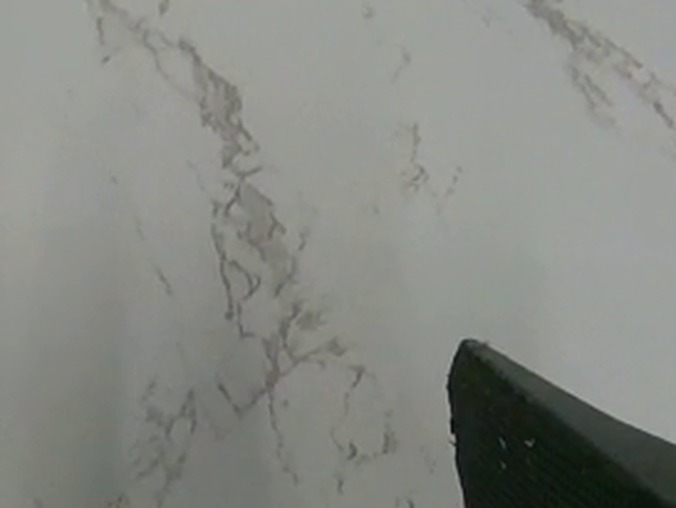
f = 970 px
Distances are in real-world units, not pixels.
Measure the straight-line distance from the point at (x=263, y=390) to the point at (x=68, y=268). approximately 5.2 cm
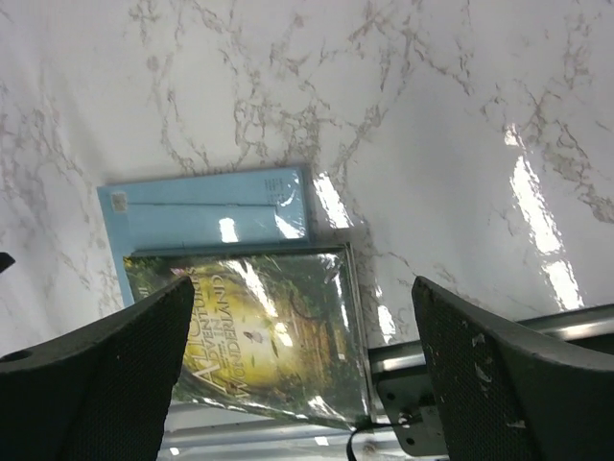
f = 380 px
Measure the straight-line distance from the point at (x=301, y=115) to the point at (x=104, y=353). approximately 22.2 cm
